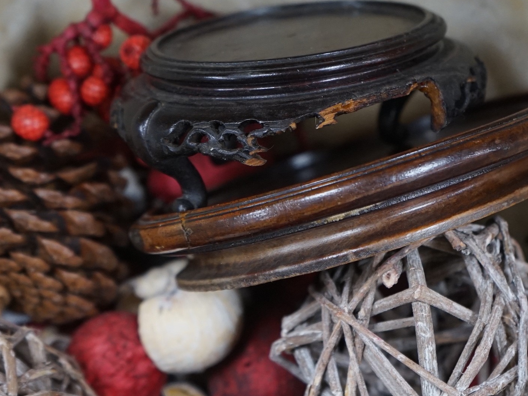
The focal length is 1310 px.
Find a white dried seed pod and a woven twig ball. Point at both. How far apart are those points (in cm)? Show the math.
White dried seed pod: at (185, 321), depth ≈ 33.2 cm
Woven twig ball: at (426, 347), depth ≈ 29.2 cm
Offset in the image plane ≈ 6.0 cm
Depth offset = 33.2 − 29.2 = 4.0 cm
Straight-line distance = √(offset in the image plane² + depth offset²) = √(6.0² + 4.0²) = 7.2 cm
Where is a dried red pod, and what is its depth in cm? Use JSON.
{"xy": [257, 384], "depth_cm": 33.2}
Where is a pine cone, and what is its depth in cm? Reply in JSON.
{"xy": [21, 221], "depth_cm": 34.2}
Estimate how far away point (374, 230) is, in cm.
28.0
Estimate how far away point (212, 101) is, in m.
0.29
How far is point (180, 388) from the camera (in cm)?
34.4
